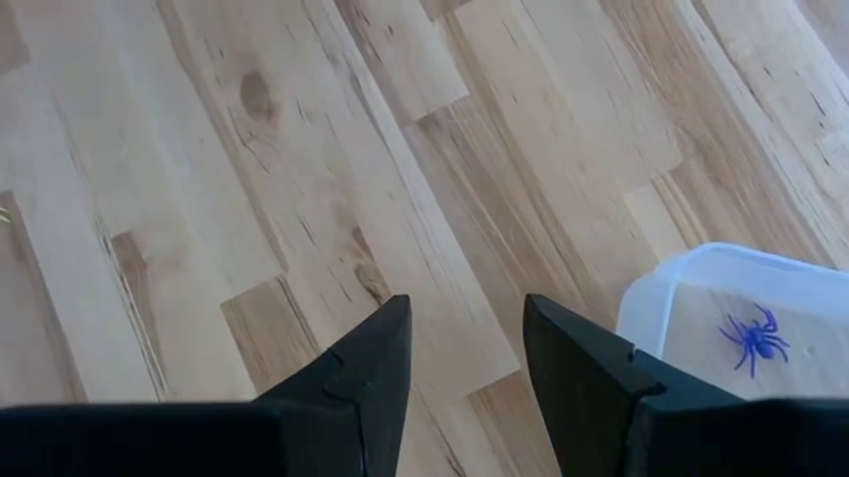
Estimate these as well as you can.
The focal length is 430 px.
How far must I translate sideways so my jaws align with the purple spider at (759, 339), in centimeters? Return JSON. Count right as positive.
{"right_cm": 15.1}

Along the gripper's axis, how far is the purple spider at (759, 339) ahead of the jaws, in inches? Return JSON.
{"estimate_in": 3.3}

